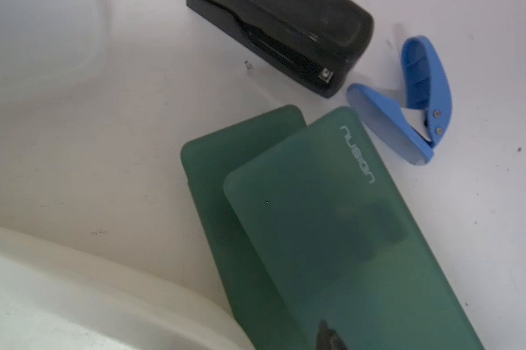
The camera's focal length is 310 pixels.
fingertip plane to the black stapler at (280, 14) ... 12 cm.
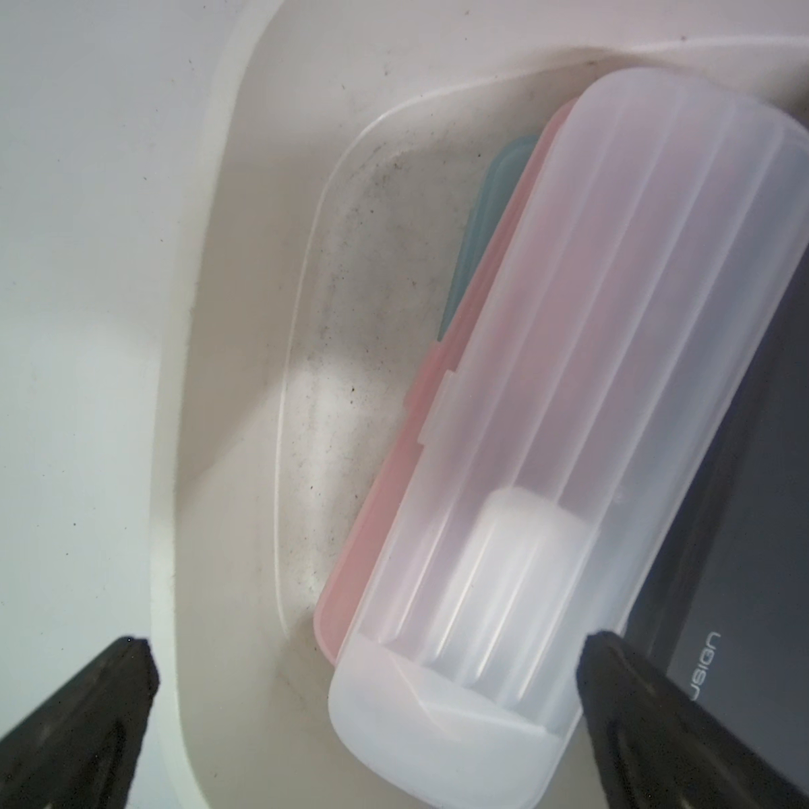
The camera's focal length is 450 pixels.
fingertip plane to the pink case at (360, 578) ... 5 cm.
